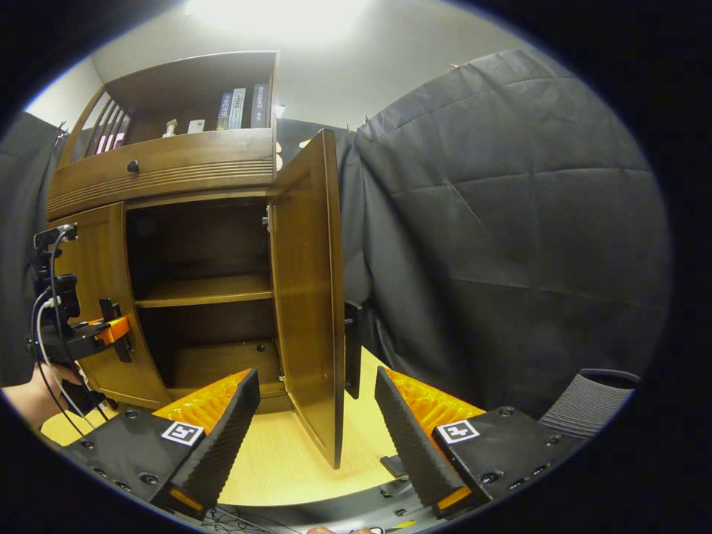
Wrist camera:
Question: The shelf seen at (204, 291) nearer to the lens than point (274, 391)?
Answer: yep

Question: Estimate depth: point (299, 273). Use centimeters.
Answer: 26.6 centimeters

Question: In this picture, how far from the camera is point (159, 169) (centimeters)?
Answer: 29.1 centimeters

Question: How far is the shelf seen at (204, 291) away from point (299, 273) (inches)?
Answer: 12.7 inches

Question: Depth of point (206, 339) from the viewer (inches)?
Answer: 28.5 inches

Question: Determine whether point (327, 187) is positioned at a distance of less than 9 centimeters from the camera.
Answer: nope

